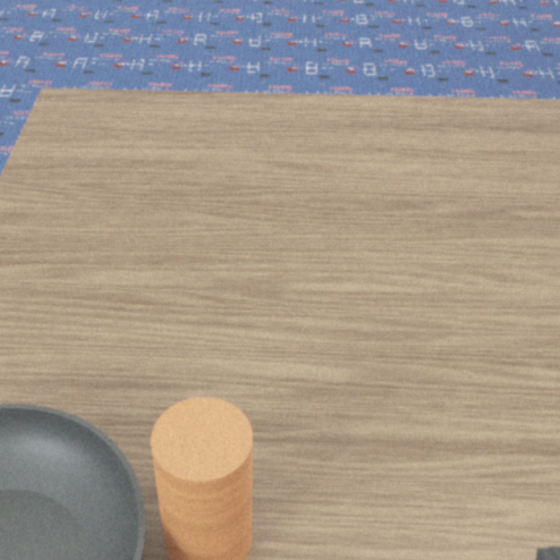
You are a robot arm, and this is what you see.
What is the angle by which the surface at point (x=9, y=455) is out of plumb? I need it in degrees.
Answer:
52
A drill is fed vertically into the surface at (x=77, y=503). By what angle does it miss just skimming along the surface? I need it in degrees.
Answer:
63
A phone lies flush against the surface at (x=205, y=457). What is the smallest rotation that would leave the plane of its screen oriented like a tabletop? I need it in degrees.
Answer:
0
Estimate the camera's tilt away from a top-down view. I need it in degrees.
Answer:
47
